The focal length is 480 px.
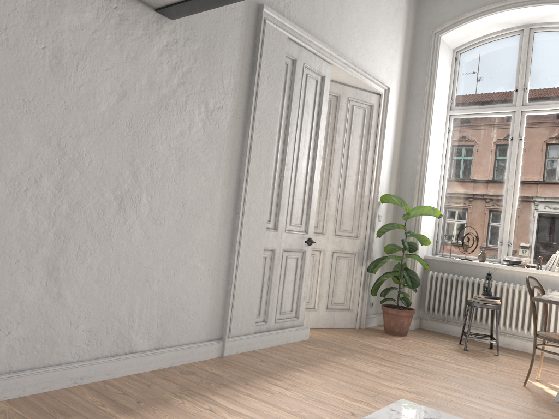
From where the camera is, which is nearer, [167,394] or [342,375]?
[167,394]

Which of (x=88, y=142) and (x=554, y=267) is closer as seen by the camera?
(x=88, y=142)

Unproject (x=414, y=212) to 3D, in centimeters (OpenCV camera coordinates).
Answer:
(159, -1, 568)

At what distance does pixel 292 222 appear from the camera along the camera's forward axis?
467 cm

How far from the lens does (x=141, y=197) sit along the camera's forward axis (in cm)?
327

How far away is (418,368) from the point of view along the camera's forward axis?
426 centimetres

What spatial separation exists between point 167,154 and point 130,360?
1436 millimetres

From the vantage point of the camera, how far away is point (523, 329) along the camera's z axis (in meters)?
5.41

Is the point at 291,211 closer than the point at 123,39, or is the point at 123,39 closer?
the point at 123,39

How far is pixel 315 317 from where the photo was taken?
547cm

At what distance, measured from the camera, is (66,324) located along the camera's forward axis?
2.92m

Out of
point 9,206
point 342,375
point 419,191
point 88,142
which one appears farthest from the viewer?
point 419,191

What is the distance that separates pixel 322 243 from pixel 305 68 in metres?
1.94

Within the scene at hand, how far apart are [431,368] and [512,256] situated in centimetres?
221

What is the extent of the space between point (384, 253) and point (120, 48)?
419 cm

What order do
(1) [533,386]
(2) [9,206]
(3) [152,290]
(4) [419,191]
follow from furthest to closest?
(4) [419,191]
(1) [533,386]
(3) [152,290]
(2) [9,206]

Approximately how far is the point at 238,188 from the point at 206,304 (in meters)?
0.97

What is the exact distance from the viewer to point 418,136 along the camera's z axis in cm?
623

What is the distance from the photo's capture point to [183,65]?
346 cm

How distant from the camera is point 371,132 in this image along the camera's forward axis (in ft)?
18.9

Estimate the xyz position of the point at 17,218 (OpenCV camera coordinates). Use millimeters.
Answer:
(-1438, 26, 2653)

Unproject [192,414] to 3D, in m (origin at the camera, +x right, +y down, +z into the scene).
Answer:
(-0.49, 1.13, 2.73)

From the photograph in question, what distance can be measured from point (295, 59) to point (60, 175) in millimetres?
2510
